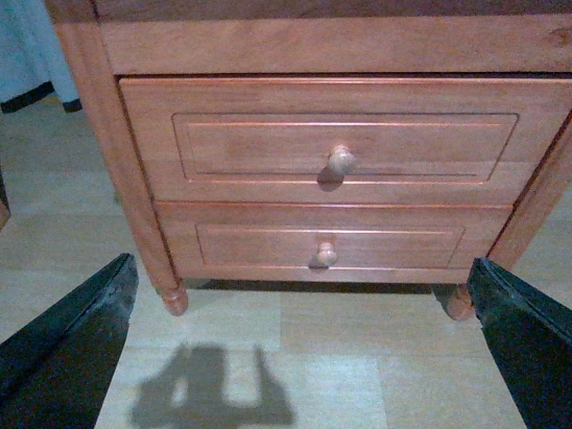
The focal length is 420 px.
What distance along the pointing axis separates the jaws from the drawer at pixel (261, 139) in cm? about 25.9 cm
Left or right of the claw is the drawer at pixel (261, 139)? left
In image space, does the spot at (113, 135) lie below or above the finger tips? above
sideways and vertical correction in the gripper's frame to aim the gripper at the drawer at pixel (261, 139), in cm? left: 1.1 cm; down: 7.9 cm
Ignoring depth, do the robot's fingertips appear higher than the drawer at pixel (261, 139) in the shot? no
